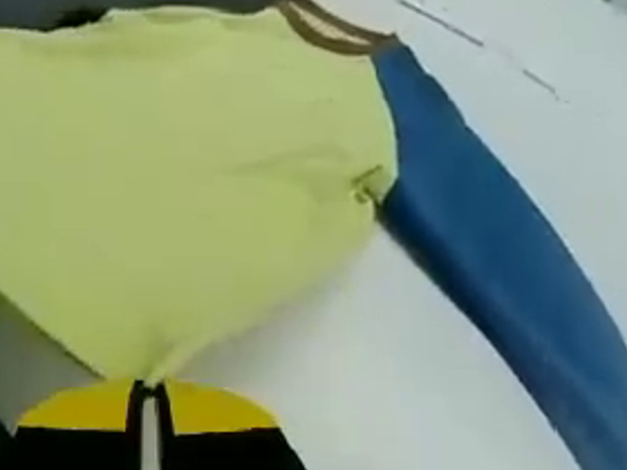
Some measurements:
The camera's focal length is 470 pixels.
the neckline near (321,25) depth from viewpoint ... 44.3 cm
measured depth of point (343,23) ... 45.6 cm
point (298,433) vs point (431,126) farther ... point (431,126)
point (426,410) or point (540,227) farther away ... point (540,227)
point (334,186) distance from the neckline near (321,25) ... 21.9 cm
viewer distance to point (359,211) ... 30.9 cm
